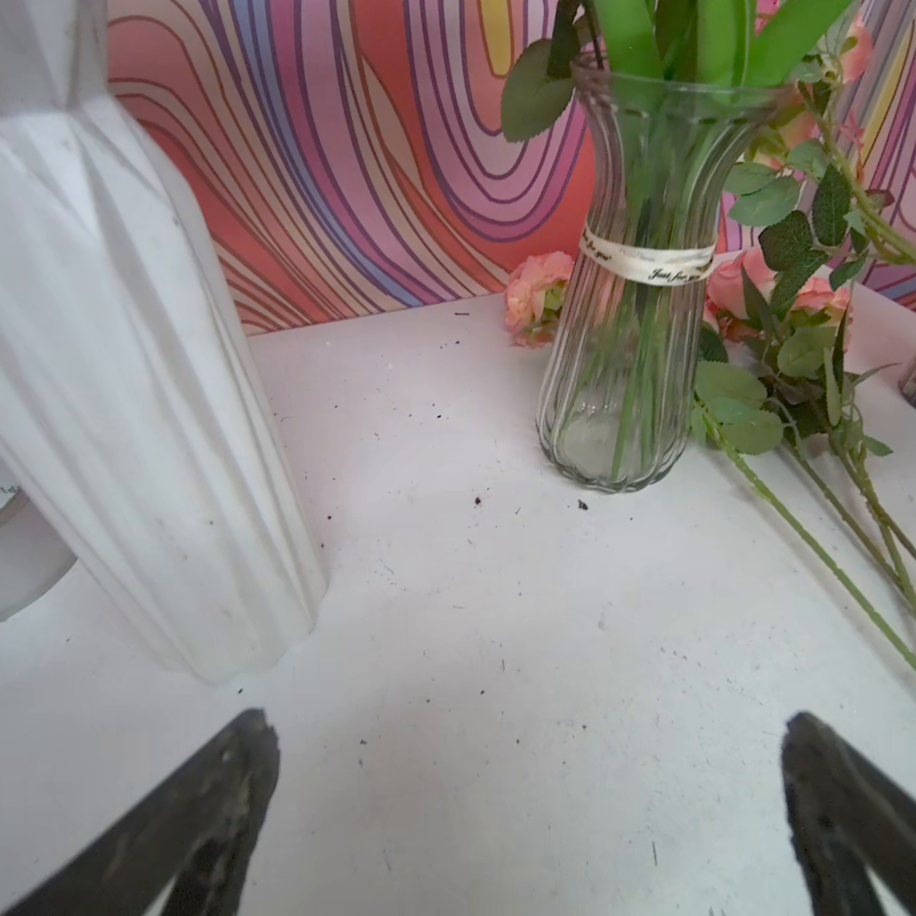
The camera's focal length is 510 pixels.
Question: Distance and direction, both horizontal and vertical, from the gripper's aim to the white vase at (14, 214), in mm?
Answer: 115 left, then 80 up

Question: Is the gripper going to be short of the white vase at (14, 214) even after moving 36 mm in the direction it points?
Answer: Yep.

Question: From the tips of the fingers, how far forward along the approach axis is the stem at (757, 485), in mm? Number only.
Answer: 233

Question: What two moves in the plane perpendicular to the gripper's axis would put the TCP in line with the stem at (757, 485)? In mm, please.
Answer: 159 right, then 86 down

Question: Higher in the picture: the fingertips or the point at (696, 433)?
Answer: The point at (696, 433).

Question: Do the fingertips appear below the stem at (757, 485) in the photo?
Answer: Yep.

